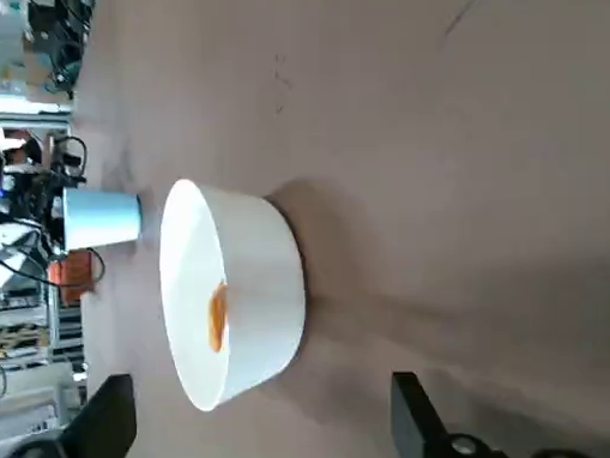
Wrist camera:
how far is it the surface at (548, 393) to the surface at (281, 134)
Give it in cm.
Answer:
17.0 cm
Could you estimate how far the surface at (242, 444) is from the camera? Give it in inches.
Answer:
12.5 in
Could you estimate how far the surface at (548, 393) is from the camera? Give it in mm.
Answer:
124 mm
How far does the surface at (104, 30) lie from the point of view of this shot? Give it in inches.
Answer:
30.6 in
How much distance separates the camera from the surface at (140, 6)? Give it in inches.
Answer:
20.3 in
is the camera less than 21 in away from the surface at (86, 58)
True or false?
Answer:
false
